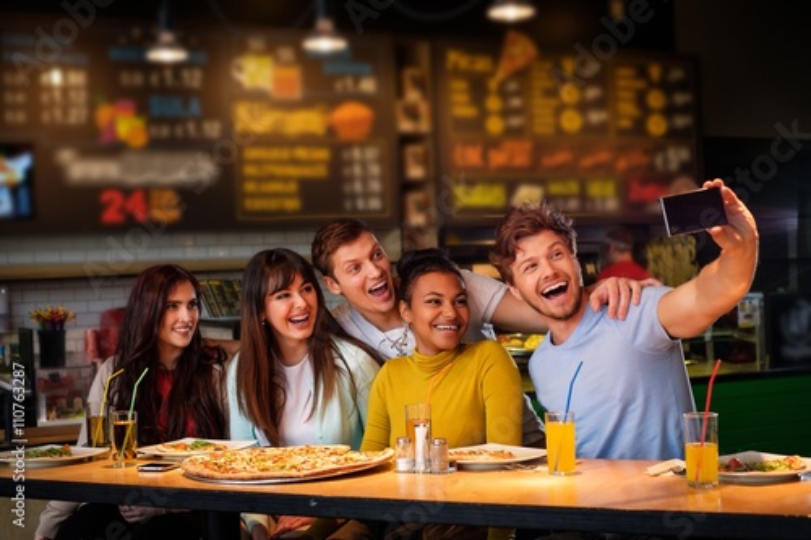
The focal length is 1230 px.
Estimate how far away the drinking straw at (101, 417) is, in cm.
318.4
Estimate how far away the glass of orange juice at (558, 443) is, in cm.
252.5
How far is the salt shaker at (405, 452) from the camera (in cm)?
265.8
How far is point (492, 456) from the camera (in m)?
2.621
